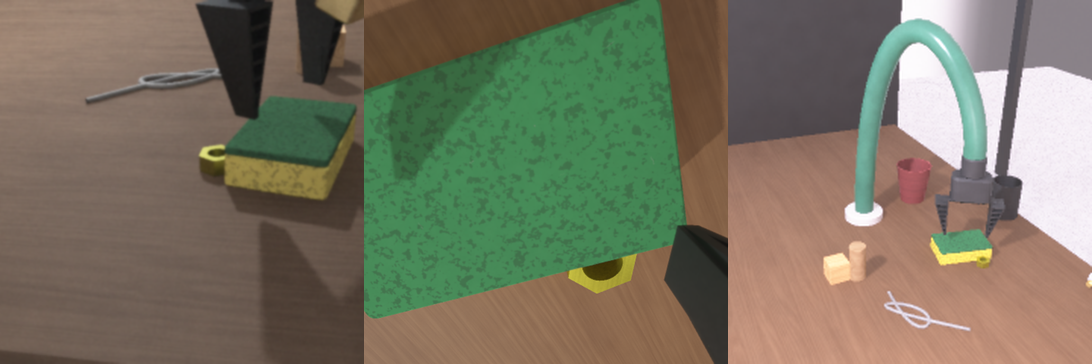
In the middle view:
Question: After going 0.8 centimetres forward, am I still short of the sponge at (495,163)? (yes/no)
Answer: Yes

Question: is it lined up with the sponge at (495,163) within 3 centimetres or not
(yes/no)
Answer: Yes

